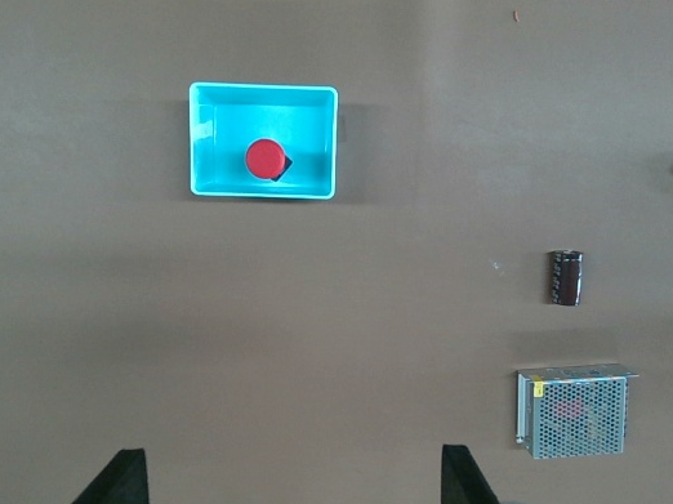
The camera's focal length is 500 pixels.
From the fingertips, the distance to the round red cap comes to 368 mm.
